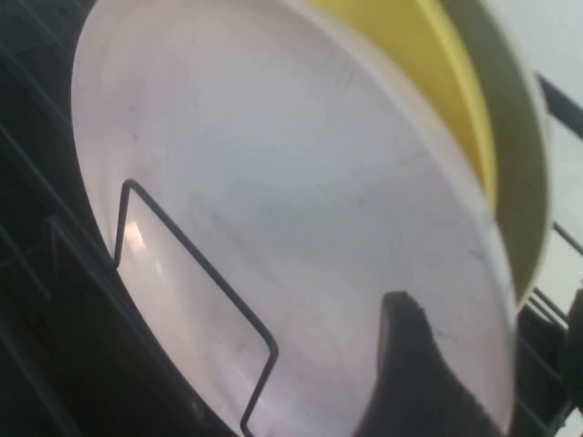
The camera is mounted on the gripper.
1. How far apart, point to point, are pixel x=206, y=216 and the plate at x=274, y=182, in inches?
1.7 inches
2. Camera distance of pixel x=448, y=347, in inches?
5.5 inches
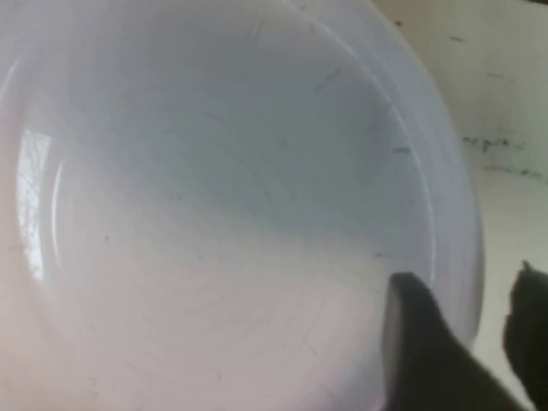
3. How far apart, point to point, are the plate at x=214, y=215 and pixel x=532, y=61, in inches?
4.1 inches
4. Camera distance of pixel x=167, y=35, in inches?
6.7 inches
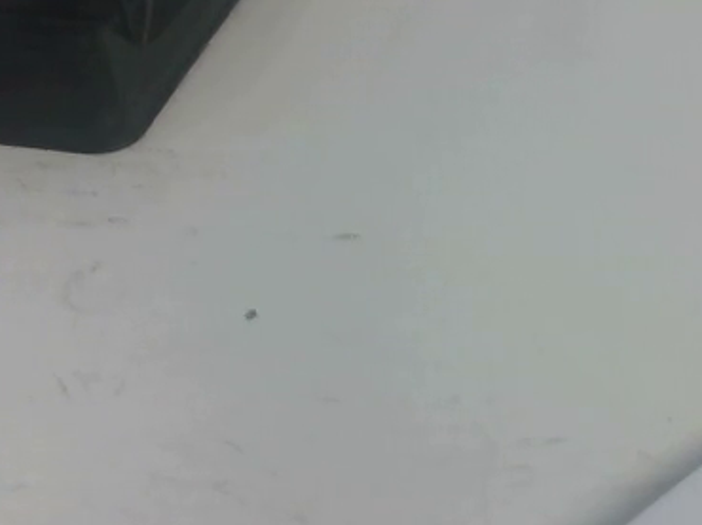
5. How far apart, point to point, are pixel x=315, y=148 and pixel x=427, y=450, in inches?
6.1 inches
6. Camera distance of pixel x=315, y=148, in inches?
16.5 inches
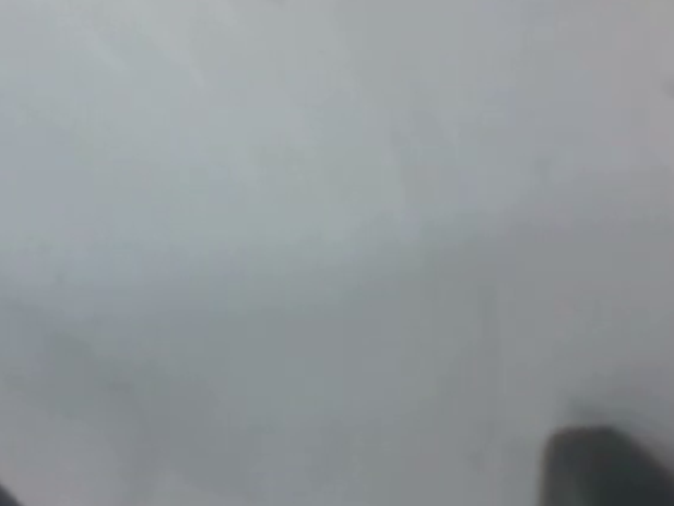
7. How far apart, point to point, are the plate at x=123, y=145 and pixel x=555, y=200, in inches?
1.7 inches
8. Camera distance of pixel x=605, y=497, in inches?
4.1 inches
